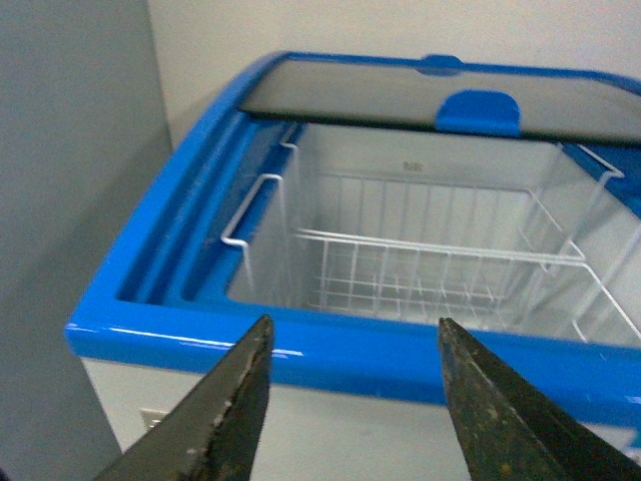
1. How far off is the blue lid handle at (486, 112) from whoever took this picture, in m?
0.383 m
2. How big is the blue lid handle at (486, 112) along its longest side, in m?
0.076 m
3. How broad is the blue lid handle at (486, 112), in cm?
3.9 cm
